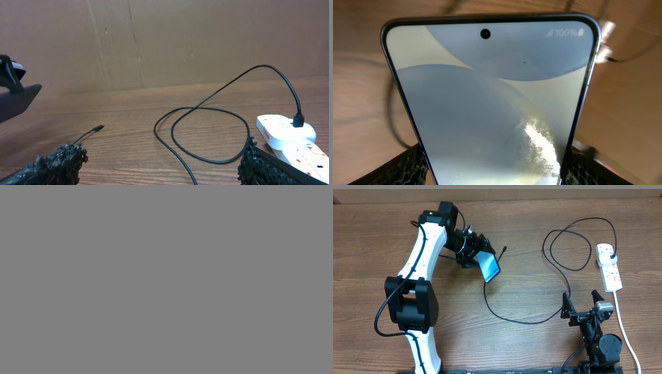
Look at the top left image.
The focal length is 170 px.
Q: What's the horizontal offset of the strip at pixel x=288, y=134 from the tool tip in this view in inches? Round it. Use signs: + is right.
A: 8
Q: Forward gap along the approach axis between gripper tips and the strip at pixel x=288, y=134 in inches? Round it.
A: 6
